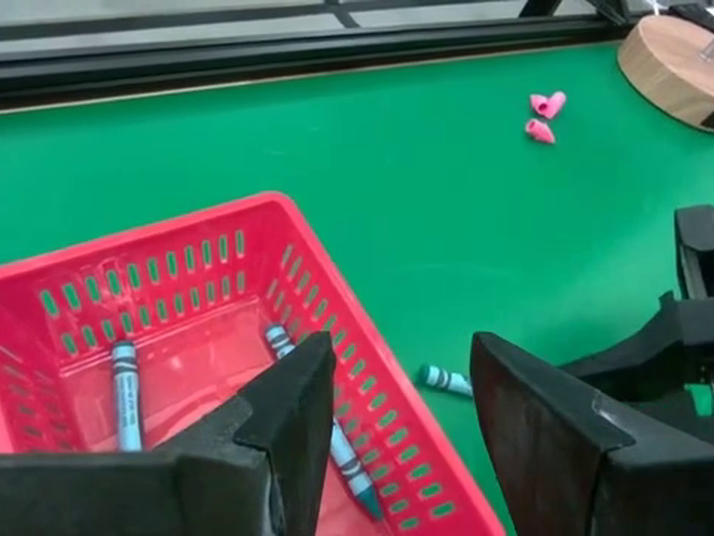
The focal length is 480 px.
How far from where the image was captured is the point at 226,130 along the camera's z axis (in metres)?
0.287

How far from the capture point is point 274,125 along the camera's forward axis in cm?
29.9

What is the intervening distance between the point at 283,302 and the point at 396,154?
0.147 m

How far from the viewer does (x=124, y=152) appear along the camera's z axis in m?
0.259

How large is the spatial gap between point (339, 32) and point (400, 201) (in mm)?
142

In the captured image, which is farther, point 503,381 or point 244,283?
point 244,283

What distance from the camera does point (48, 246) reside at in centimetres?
22.0

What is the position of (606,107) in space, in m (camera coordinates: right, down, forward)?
(0.215, -0.138, 0.414)

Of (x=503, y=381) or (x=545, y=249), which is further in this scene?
(x=545, y=249)

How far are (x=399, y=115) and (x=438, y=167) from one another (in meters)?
0.050

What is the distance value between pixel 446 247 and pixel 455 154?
0.270ft

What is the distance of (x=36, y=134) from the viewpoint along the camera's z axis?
0.250 meters

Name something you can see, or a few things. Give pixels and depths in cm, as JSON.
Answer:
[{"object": "red tray", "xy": [73, 268], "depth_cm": 16.0}]

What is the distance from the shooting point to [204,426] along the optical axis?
6.4cm

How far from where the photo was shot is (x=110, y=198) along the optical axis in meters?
0.242

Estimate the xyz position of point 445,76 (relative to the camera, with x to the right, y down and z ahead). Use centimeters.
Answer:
(6.9, -14.9, 37.5)

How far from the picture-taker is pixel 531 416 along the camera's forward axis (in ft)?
0.248

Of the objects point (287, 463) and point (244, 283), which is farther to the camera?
point (244, 283)
